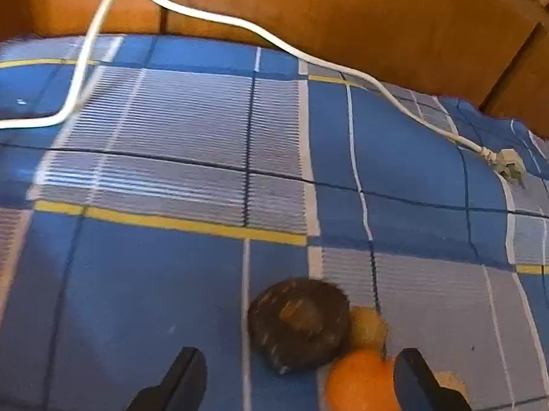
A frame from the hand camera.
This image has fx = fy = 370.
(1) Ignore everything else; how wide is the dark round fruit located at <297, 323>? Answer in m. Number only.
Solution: 0.046
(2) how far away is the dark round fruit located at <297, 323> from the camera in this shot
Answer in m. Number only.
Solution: 0.163
